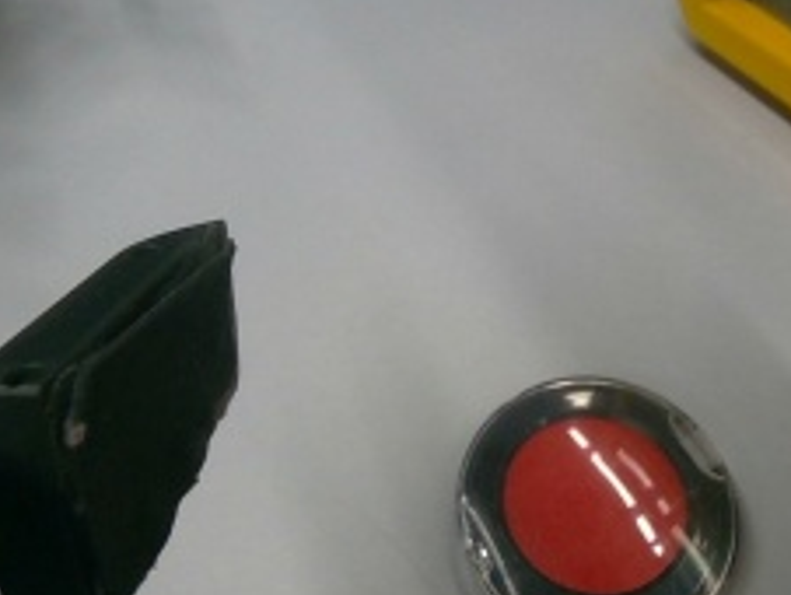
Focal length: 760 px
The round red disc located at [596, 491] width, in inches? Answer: 1.5 inches
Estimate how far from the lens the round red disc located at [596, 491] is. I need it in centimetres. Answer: 16.8 centimetres
